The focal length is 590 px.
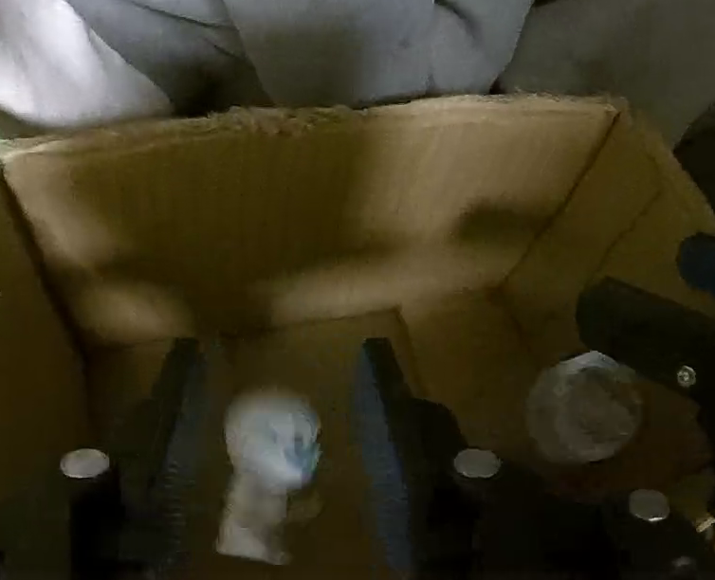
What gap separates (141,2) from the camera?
21.6 centimetres

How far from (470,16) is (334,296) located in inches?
5.35

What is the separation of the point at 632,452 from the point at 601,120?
137 millimetres

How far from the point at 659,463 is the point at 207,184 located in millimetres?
205

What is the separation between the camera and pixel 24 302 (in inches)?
6.18

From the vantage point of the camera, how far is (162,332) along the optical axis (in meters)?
0.253

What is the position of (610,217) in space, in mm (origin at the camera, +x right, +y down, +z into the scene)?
(108, -27, 230)

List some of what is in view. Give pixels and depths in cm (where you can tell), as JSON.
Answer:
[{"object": "blurred white figurine", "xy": [268, 475]}, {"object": "open cardboard box", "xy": [287, 190], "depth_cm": 19.3}]

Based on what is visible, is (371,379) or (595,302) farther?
(595,302)

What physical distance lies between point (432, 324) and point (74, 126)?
0.197m

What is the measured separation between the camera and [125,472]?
7.9cm

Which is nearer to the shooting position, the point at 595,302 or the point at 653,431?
the point at 595,302

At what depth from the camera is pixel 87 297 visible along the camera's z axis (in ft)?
0.692

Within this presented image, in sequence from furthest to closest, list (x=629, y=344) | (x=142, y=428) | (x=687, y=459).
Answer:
(x=687, y=459) → (x=629, y=344) → (x=142, y=428)

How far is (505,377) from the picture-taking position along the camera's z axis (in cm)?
29.2

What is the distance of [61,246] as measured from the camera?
181 millimetres

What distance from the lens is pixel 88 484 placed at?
0.240 ft

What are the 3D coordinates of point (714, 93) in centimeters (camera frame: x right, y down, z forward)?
(16.5, -8.0, 21.7)
